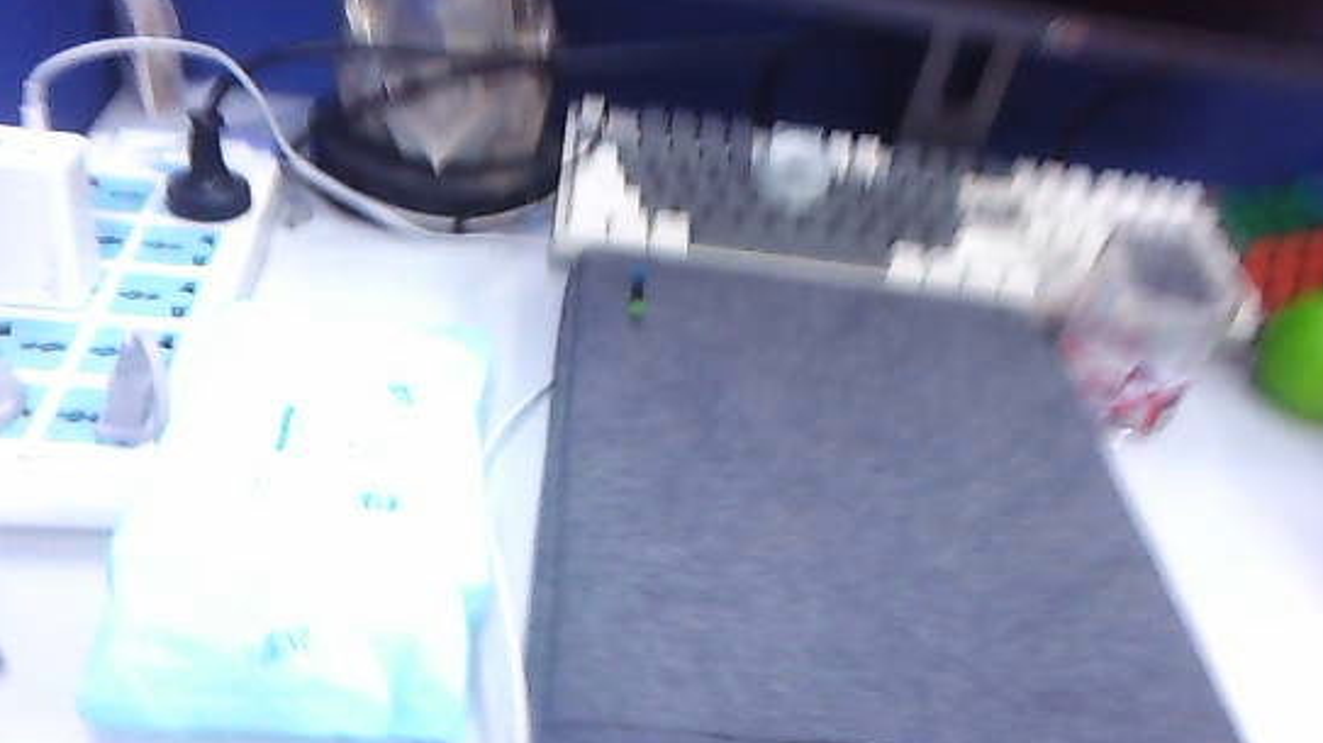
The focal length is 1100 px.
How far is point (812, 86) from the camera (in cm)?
76.9
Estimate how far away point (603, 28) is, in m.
0.718
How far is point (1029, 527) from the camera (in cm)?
50.6
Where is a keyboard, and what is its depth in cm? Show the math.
Location: (676, 183)
Opposite edges: (564, 173), (1234, 256)
Size in the image = sqrt((1234 - 564)^2 + (256 - 173)^2) = 675 px
Real size ≈ 43.5 cm
Distance from the camera = focal length * real size / size in the image = 1100 * 43.5 / 675 = 70.9 cm
